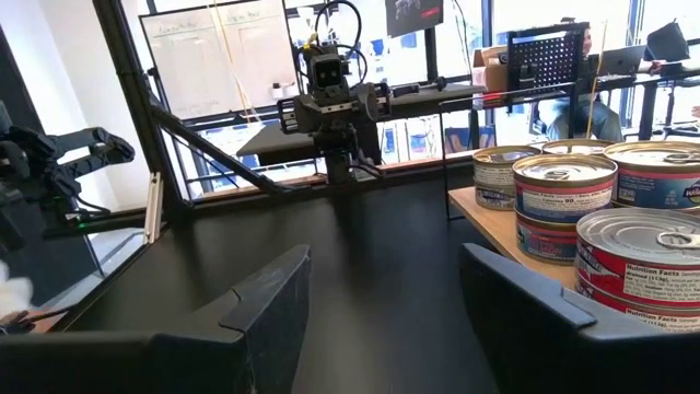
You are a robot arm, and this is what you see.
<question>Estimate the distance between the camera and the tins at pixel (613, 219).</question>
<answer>Approximately 266 mm.</answer>
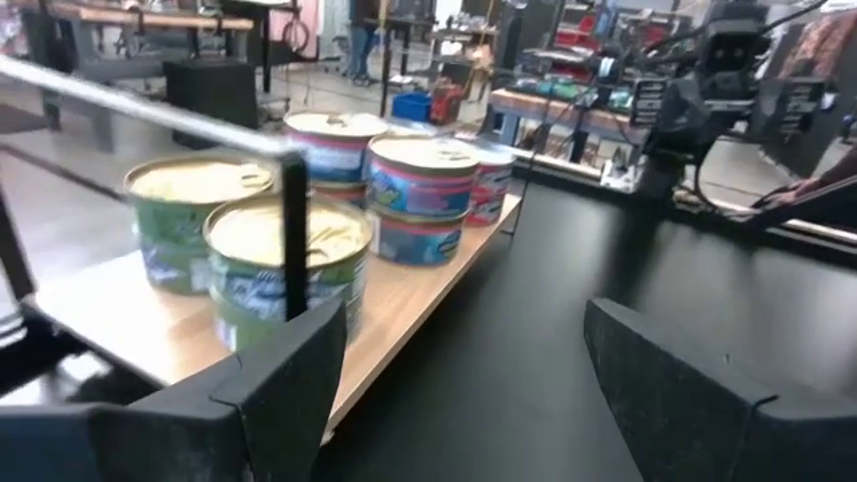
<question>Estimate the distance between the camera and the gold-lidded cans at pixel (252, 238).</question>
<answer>Approximately 224 mm.</answer>
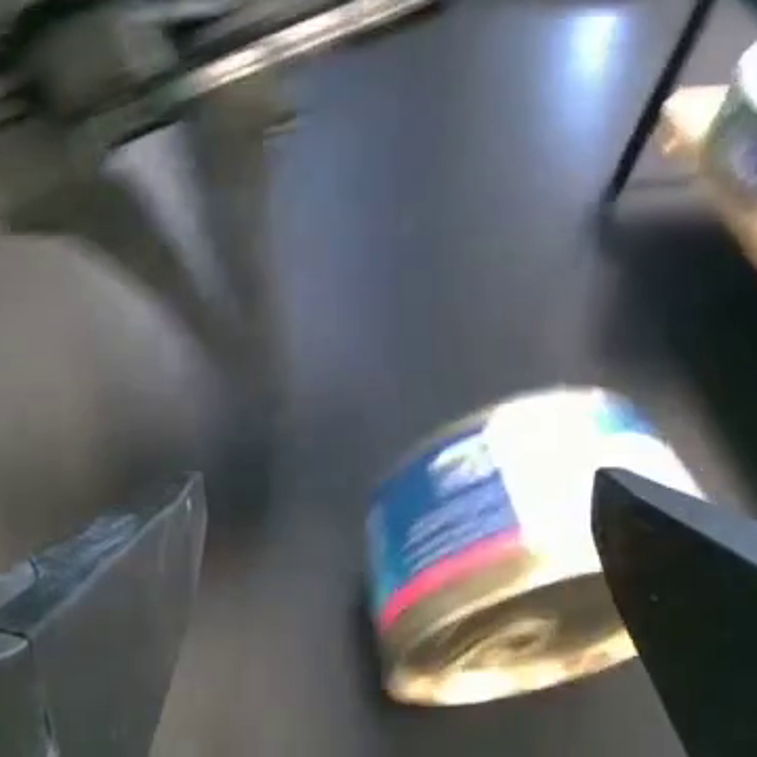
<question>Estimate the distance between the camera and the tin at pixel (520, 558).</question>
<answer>Approximately 138 mm.</answer>
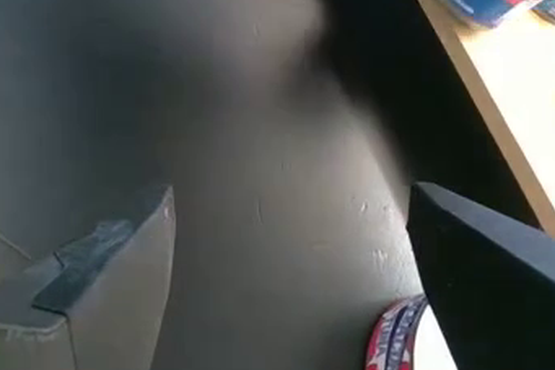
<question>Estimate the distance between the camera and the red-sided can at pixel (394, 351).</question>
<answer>Approximately 215 mm.</answer>
